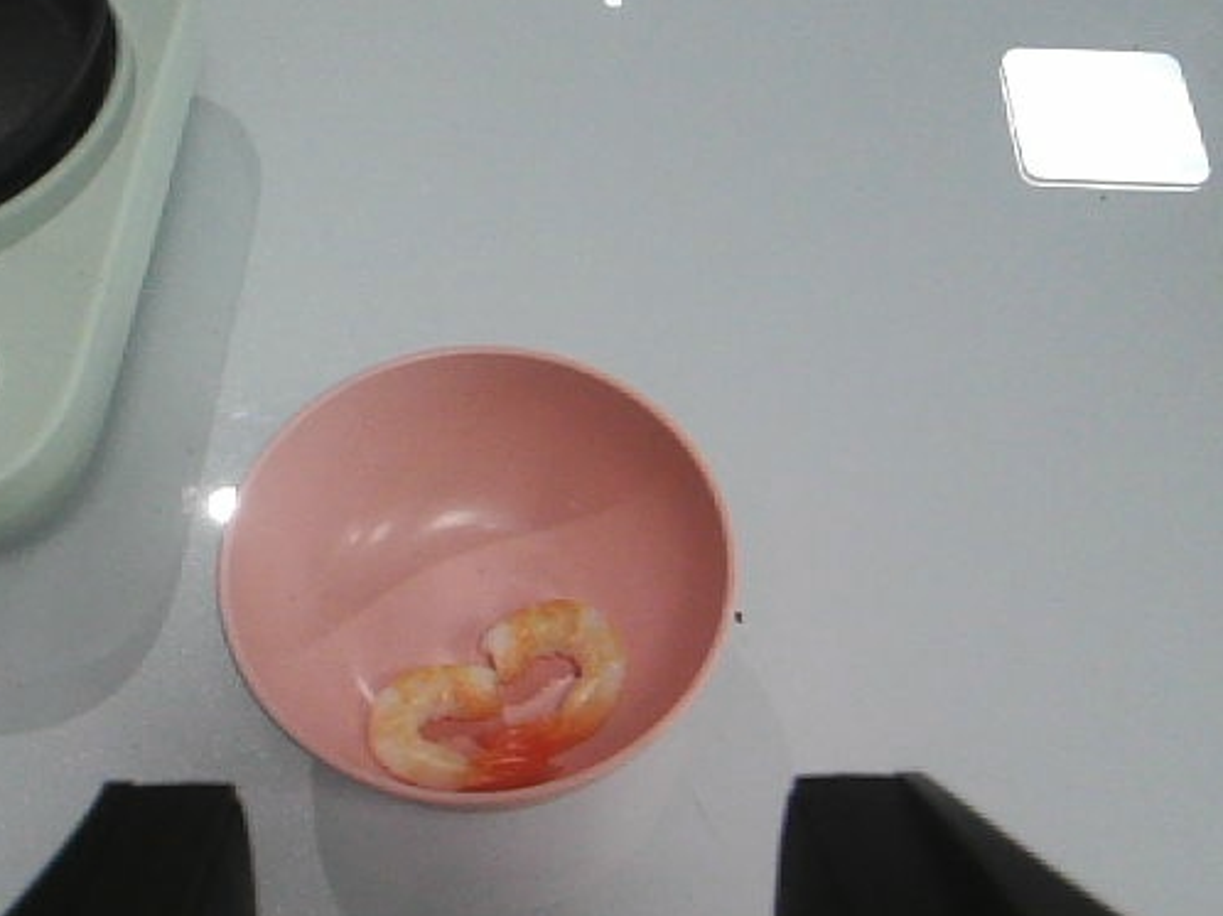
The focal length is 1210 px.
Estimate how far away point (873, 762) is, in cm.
34.6
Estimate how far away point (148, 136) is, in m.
0.394
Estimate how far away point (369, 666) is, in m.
0.349
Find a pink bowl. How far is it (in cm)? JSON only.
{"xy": [465, 485], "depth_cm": 36.8}
